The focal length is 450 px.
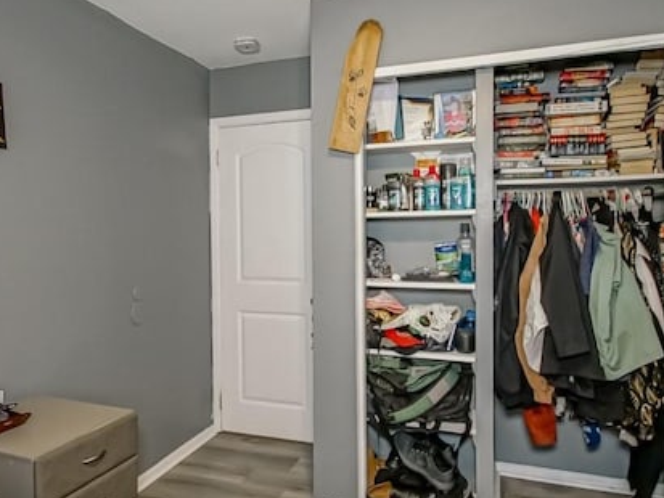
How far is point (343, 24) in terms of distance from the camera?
7.16 feet

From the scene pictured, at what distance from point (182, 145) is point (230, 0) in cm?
102

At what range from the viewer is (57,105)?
214 centimetres

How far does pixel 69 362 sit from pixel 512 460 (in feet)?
8.06

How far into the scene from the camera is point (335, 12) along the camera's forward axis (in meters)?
2.19

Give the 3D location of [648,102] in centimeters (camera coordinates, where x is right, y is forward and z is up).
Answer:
(153, 206, 71)

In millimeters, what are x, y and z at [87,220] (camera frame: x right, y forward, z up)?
(-1232, 2311, 148)

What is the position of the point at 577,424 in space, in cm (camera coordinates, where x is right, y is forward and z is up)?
(138, 249, -98)

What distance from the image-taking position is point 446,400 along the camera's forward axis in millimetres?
2142

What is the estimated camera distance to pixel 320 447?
2.34 metres

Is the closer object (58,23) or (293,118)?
(58,23)

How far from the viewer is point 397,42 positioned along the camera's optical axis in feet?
6.90

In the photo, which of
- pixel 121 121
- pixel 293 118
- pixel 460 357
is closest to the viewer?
pixel 460 357

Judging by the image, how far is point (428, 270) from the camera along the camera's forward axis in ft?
7.85

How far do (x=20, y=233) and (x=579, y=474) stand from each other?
3086 mm

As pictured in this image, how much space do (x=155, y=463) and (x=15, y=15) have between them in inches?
96.5

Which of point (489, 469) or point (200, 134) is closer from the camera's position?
point (489, 469)

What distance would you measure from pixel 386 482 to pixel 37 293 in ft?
6.20

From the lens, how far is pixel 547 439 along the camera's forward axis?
242cm

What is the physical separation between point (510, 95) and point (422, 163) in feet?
1.98

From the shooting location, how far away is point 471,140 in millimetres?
2052

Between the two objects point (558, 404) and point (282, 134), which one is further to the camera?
point (282, 134)

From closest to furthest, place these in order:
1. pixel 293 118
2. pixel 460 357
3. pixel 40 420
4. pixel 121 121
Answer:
pixel 40 420 → pixel 460 357 → pixel 121 121 → pixel 293 118
